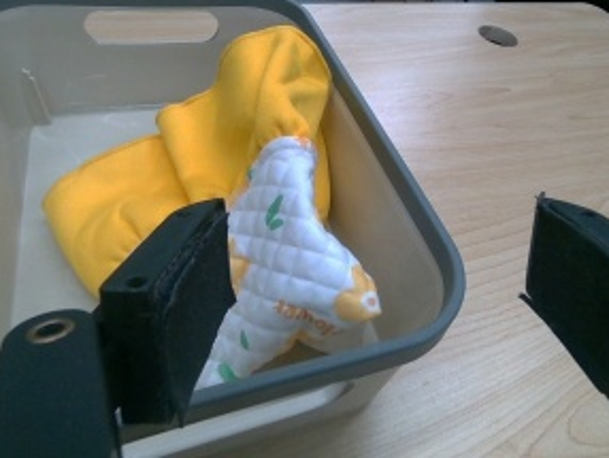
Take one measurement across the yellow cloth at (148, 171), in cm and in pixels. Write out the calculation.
Actual size ≈ 15.7 cm
Edge pixels: (43, 206), (322, 115)
Size in the image = √((322 − 43)² + (206 − 115)²) = 293 px
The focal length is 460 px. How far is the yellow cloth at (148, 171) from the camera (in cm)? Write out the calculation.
Distance = focal length × actual size ÷ size in the image = 460 × 15.7 ÷ 293 = 24.6 cm
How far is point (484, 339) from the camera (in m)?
0.263
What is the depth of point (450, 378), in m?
0.244
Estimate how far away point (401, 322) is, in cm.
21.1
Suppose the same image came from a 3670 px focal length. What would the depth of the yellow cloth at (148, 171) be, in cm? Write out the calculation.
Distance = focal length × actual size ÷ size in the image = 3670 × 15.7 ÷ 293 = 196.7 cm
